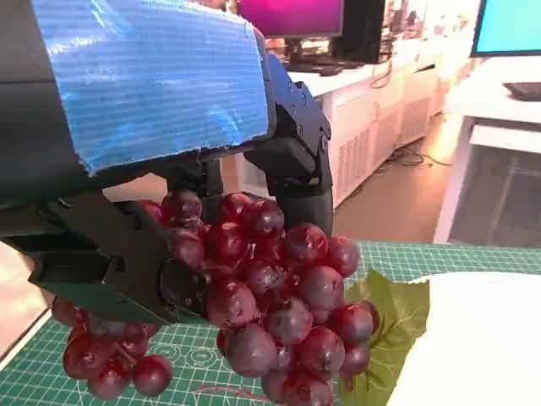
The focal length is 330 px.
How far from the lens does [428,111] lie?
3189 mm

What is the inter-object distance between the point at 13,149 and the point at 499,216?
68.36 inches

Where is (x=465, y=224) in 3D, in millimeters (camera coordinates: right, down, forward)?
(903, 90, 1516)

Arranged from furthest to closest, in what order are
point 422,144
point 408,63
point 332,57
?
point 422,144 > point 408,63 > point 332,57

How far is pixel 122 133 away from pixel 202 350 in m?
0.254

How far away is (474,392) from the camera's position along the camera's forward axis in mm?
234

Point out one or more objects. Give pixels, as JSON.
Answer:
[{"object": "green leaf", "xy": [385, 315]}, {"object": "grapes", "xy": [275, 291]}]

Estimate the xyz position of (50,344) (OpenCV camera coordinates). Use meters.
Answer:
(-0.182, 0.116, 0.272)

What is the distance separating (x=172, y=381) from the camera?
24.4 cm

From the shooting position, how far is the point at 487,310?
261mm

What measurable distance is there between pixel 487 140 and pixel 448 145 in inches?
86.19

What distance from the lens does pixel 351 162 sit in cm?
199.2

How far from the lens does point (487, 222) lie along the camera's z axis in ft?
4.826

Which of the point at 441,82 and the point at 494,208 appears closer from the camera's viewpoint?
the point at 494,208

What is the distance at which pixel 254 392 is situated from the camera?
0.780 feet

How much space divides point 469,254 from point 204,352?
12.03 inches

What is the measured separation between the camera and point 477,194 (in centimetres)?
143.7

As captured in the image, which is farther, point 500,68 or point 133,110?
point 500,68
